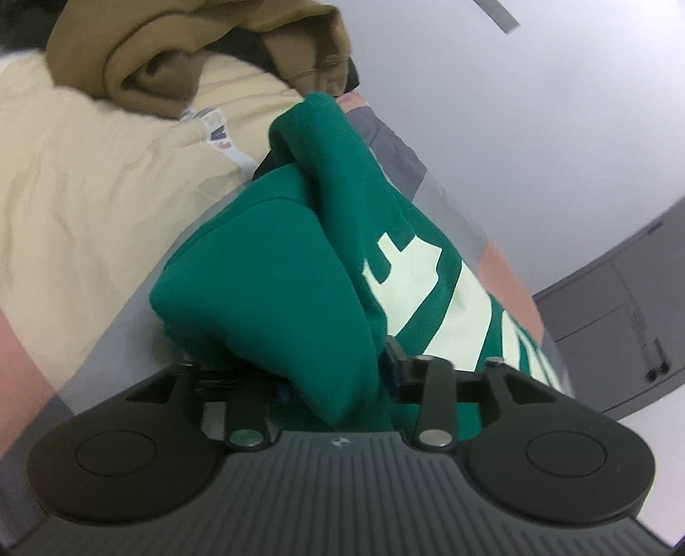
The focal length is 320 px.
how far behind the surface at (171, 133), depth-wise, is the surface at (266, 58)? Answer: 0.126 meters farther.
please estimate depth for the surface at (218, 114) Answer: Approximately 0.267 meters.
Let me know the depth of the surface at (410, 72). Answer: 1.235 meters or so.
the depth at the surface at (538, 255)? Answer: I'd say 1.566 meters.
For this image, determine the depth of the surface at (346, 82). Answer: Roughly 0.418 meters from the viewpoint.
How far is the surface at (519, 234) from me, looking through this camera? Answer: About 1.538 meters from the camera.
